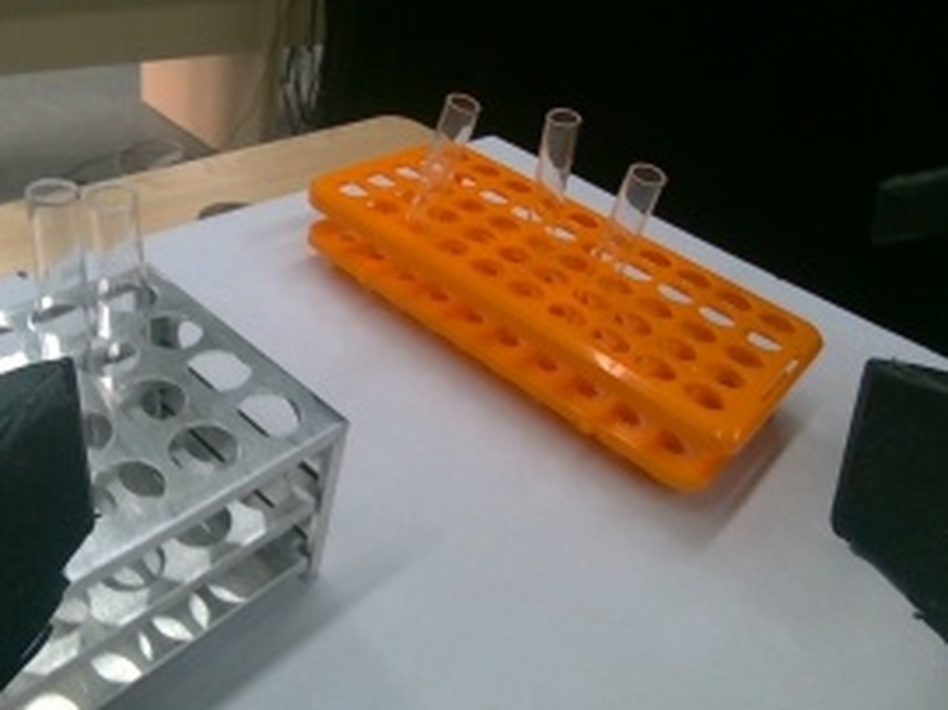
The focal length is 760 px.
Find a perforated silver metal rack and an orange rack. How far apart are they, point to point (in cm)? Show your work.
Perforated silver metal rack: at (215, 438), depth: about 20.9 cm
Orange rack: at (634, 344), depth: about 32.6 cm
Offset across the image: about 15.8 cm
Depth offset = 32.6 - 20.9 = 11.7 cm
Straight-line distance = sqrt(offset across the image^2 + depth offset^2) = sqrt(15.8^2 + 11.7^2) = 19.7 cm
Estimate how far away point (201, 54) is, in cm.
169.8
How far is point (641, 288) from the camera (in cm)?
36.6
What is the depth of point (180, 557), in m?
0.211
